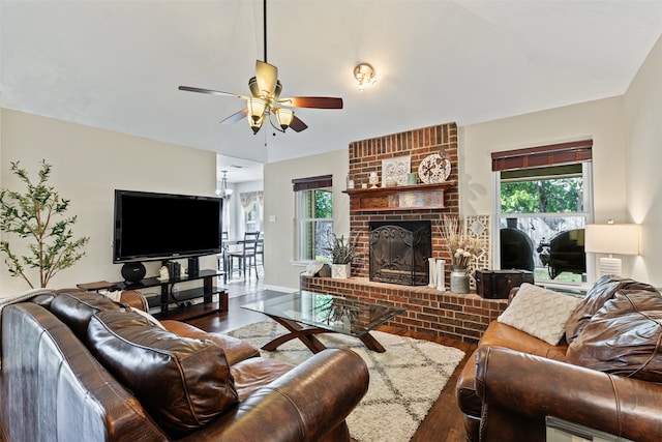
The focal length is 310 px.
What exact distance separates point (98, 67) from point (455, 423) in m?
4.28

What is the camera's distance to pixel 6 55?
9.11 feet

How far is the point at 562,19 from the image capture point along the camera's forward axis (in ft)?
7.55

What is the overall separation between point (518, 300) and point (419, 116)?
2.45m

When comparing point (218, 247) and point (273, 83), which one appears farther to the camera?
point (218, 247)

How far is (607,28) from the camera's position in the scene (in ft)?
7.43

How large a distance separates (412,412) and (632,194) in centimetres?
274

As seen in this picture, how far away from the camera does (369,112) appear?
3936 millimetres

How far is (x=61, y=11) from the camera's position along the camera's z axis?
8.34 ft

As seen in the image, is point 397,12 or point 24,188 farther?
point 24,188

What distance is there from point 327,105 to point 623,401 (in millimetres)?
2307

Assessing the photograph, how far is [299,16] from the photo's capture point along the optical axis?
287 cm

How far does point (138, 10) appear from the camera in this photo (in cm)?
262

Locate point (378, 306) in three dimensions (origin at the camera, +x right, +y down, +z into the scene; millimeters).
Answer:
(441, 804, 2867)

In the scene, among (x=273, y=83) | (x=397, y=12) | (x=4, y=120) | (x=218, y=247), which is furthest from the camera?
(x=218, y=247)

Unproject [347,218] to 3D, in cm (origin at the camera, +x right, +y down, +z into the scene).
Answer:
(25, -3, 483)

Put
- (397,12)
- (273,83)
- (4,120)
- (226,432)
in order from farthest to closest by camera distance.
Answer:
(4,120), (397,12), (273,83), (226,432)

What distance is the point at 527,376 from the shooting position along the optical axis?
1151 millimetres

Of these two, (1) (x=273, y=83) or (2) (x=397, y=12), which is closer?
(1) (x=273, y=83)

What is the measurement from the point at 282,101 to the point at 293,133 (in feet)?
7.81

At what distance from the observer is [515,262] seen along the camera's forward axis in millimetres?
3568

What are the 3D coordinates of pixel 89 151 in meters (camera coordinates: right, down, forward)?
(-2.94, -0.84, 3.72)

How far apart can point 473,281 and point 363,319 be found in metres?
1.81
